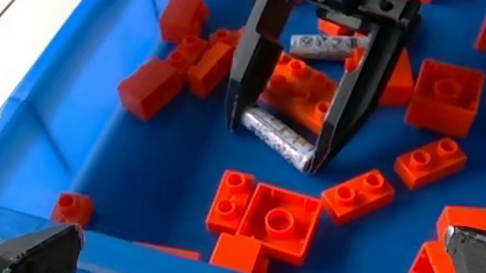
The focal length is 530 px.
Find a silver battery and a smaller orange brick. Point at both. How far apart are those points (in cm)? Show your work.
Silver battery: pixel (272, 132), depth ≈ 24.6 cm
Smaller orange brick: pixel (368, 192), depth ≈ 22.7 cm
Offset across the image ≈ 4.8 cm
Depth offset = 24.6 − 22.7 = 1.9 cm
Total distance = √(offset across the image² + depth offset²) = √(4.8² + 1.9²) = 5.2 cm
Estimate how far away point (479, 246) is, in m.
0.089
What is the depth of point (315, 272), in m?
0.217
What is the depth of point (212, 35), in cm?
28.5
